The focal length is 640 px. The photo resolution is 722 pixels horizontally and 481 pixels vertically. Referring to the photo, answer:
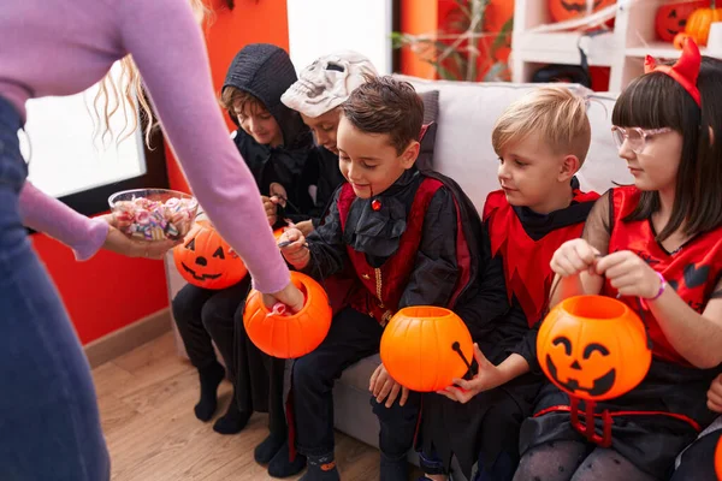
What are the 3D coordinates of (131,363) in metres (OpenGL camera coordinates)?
(-0.99, -0.53, -2.74)

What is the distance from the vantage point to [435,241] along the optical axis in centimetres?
174

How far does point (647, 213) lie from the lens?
1462mm

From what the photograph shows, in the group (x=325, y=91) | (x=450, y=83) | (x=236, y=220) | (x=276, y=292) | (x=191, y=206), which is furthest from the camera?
(x=450, y=83)

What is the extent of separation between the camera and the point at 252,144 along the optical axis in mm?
2338

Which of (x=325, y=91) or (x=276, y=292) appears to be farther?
(x=325, y=91)

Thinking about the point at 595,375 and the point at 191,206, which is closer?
the point at 595,375

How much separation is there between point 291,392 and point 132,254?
0.76 m

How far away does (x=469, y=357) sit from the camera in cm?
150

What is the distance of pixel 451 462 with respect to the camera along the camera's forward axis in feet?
5.80

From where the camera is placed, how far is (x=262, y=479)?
2.03 metres

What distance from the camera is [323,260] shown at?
1.89 metres

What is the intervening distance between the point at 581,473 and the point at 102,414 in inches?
71.5

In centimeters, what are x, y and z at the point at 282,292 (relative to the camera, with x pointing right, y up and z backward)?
(-16, -11, -129)

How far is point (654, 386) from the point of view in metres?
1.39

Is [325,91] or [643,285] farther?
[325,91]

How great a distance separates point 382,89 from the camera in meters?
1.74

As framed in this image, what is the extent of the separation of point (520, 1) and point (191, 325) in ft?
7.81

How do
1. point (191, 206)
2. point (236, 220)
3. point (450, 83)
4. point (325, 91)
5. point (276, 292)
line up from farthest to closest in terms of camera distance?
point (450, 83) > point (325, 91) > point (191, 206) > point (276, 292) > point (236, 220)

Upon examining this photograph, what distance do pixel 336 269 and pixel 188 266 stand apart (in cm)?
49

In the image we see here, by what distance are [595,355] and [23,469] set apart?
969 mm

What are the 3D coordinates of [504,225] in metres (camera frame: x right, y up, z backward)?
(0.39, 0.04, -1.72)

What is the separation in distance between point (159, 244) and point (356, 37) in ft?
9.26
